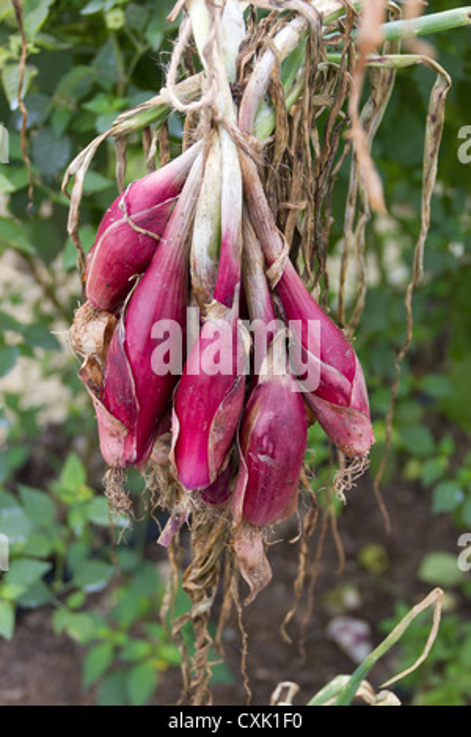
> How long is the elongated red onion seen at (214, 356), in inches?
Around 5.8 inches, longest side.
> What's the z-distance of the elongated red onion seen at (214, 356) from the camera, in inches?
Looks like 19.3 inches.
> For a two-finger grasp, how wide is the purple onion skin seen at (142, 344), in inches?
1.1 inches, roughly.
> Check the length of the purple onion skin seen at (142, 344). Measure in inches.
That's around 5.1 inches.
> Along the viewing direction, how far away is the thin stem seen at (391, 642), in inches?
About 23.6 inches.
